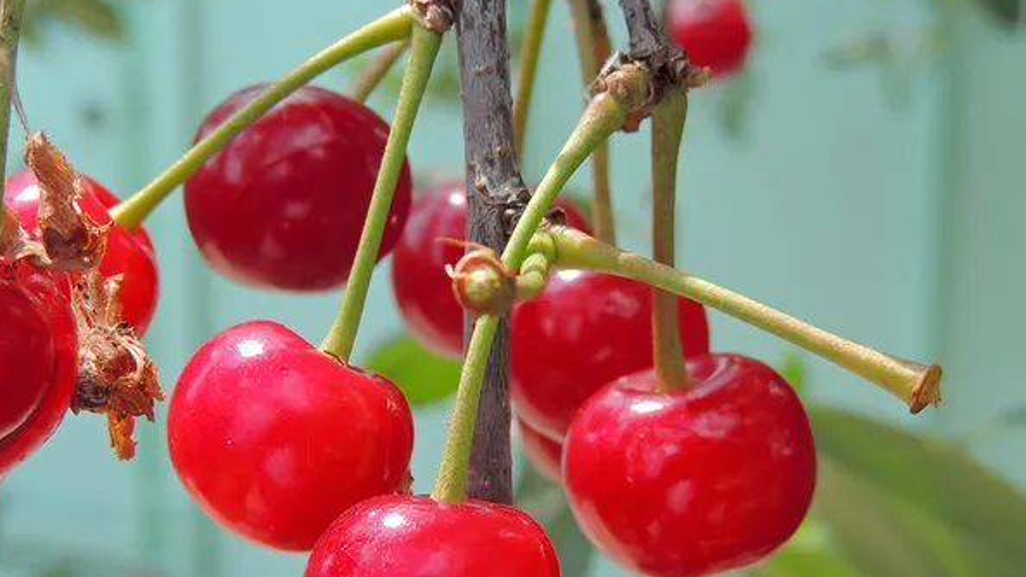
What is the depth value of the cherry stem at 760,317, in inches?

5.7

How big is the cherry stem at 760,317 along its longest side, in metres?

0.030

